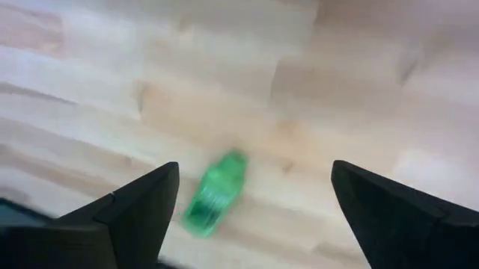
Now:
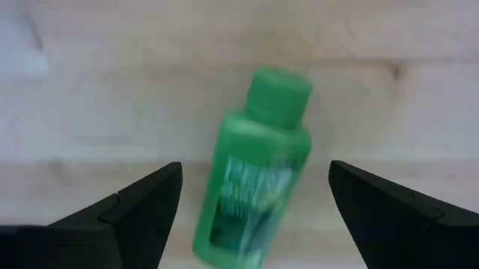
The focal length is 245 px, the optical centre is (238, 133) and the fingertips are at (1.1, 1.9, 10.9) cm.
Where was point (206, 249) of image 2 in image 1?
[188, 222]
